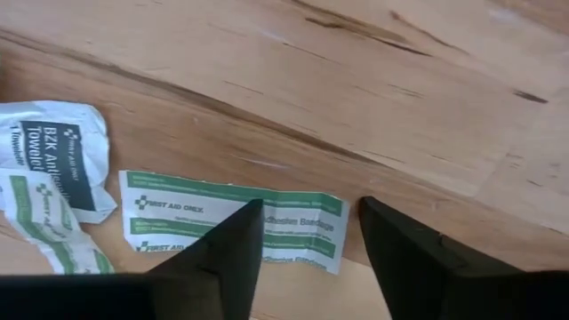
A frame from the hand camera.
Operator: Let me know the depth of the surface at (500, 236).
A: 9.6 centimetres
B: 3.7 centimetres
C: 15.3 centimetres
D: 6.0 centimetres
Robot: A
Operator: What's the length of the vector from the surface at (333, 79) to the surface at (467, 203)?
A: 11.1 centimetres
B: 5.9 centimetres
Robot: B
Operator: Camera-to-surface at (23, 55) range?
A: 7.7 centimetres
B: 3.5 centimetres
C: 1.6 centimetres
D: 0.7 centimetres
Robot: A
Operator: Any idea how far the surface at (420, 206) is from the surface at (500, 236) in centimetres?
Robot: 3.1 centimetres
